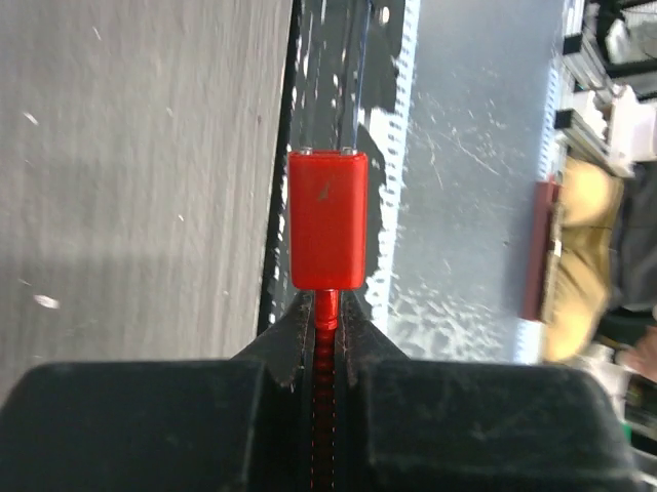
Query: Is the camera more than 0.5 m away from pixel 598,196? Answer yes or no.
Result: yes
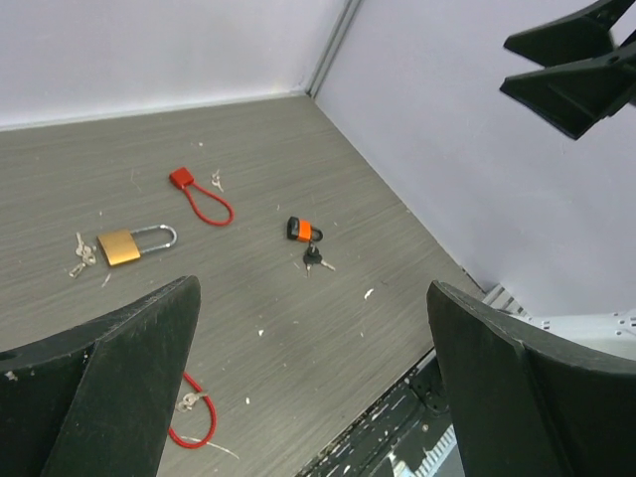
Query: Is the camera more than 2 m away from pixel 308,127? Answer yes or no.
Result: no
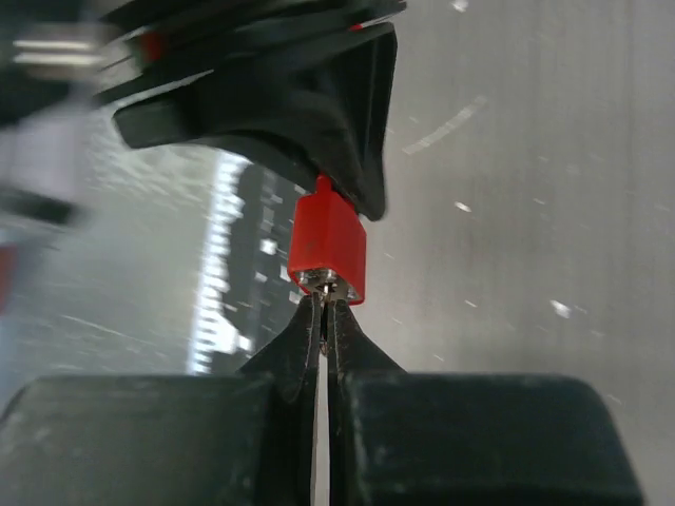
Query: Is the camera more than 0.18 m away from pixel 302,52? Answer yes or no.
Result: no
